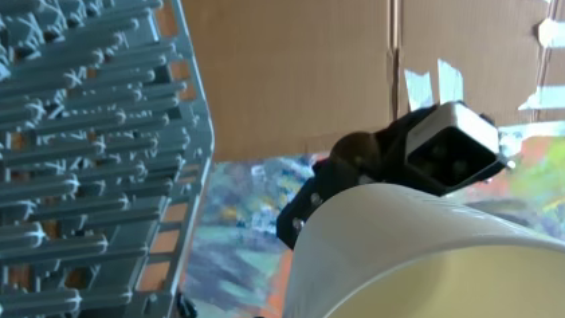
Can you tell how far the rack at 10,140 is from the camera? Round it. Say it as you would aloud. thirty-four centimetres
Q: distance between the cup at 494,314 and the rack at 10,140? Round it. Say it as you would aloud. thirty-five centimetres
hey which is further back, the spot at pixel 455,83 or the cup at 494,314 the spot at pixel 455,83
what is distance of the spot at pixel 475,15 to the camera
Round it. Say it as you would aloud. eighty-nine centimetres
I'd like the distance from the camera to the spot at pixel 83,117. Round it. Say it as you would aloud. thirty-nine centimetres
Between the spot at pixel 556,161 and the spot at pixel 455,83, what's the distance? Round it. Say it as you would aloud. thirty-four centimetres
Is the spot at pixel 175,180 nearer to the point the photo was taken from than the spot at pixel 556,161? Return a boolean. true
